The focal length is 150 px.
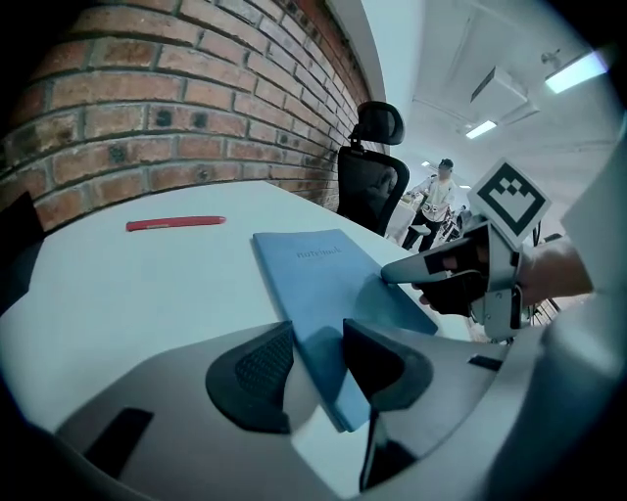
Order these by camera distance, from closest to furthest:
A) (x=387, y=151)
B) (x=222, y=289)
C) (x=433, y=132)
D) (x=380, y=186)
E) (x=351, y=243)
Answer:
(x=222, y=289)
(x=351, y=243)
(x=380, y=186)
(x=387, y=151)
(x=433, y=132)

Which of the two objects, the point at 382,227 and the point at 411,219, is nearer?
the point at 382,227

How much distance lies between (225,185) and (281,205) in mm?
169

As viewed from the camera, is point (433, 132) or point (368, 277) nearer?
point (368, 277)

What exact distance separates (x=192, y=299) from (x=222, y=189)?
0.296m

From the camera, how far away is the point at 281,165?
50.1 centimetres

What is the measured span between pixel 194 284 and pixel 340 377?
0.471 feet

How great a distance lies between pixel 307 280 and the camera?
0.436 ft

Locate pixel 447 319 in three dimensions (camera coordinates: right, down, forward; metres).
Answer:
(0.209, 0.115, 0.178)

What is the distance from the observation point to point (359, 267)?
0.516 feet

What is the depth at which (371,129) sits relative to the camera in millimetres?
523

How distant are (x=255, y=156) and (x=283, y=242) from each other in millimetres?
379

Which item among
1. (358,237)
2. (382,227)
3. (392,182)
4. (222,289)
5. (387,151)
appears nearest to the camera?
(222,289)

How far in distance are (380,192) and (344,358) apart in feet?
2.258

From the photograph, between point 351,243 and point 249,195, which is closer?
point 351,243

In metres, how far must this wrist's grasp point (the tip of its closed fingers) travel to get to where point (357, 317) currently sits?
0.029

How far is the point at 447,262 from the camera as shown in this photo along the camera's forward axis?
11.3 cm

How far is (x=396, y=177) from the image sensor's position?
52.1 centimetres

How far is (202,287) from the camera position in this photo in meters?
0.112

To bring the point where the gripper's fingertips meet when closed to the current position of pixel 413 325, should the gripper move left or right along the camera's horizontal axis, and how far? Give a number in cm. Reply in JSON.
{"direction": "right", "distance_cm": 9.0}

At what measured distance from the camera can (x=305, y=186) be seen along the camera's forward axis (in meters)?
0.715

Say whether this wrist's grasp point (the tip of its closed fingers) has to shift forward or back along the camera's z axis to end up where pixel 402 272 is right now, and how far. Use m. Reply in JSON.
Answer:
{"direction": "forward", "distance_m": 0.039}

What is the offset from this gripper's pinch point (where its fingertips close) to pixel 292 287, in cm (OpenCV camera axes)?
(-2.9, -1.9, 1.6)

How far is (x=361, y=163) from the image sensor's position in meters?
0.638

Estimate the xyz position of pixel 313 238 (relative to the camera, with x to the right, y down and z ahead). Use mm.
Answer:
(-4, -12, 177)

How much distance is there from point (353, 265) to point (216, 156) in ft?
1.276

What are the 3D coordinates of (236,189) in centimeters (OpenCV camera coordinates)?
(-19.6, -14.5, 32.4)
